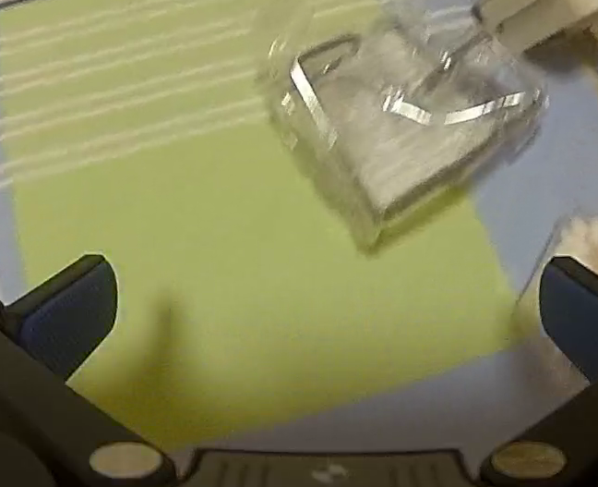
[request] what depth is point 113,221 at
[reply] 9 inches
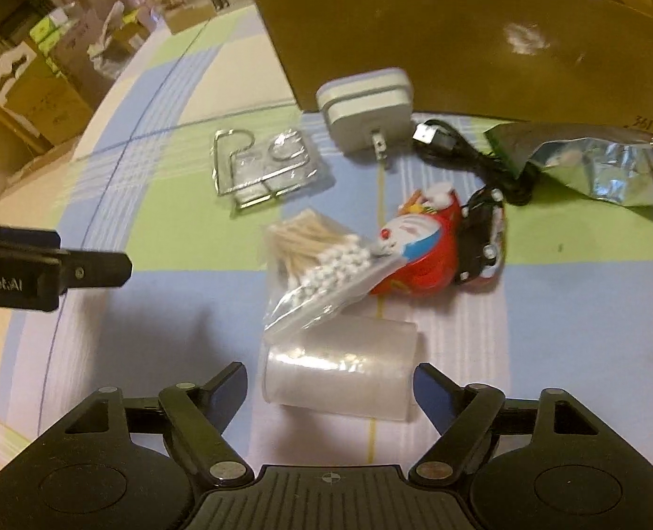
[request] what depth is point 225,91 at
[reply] 13 inches
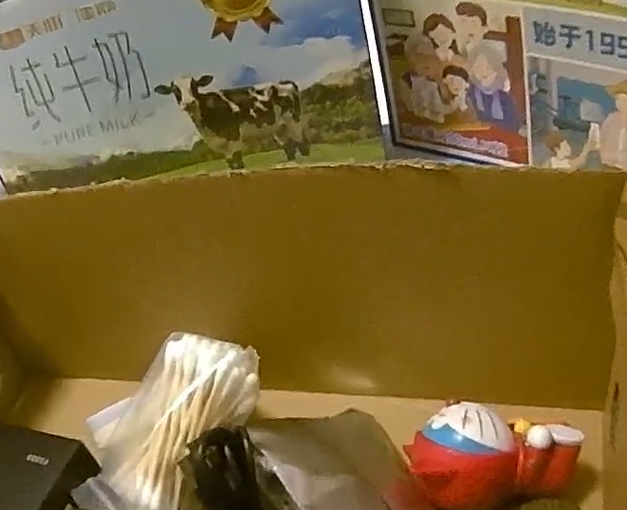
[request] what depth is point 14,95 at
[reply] 18 inches
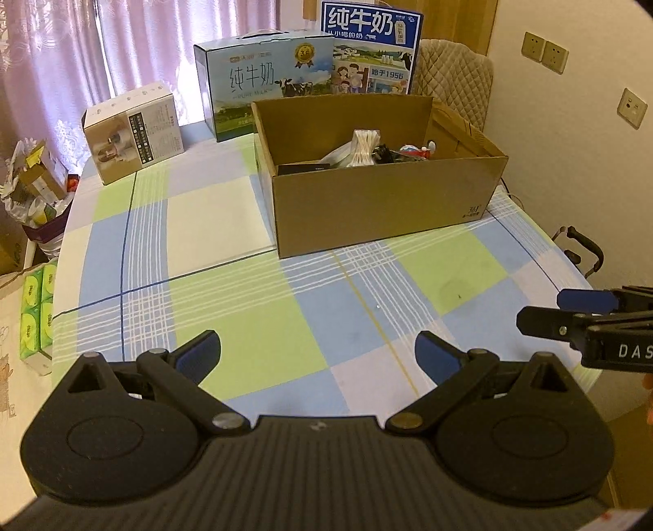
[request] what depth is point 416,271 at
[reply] 15 inches
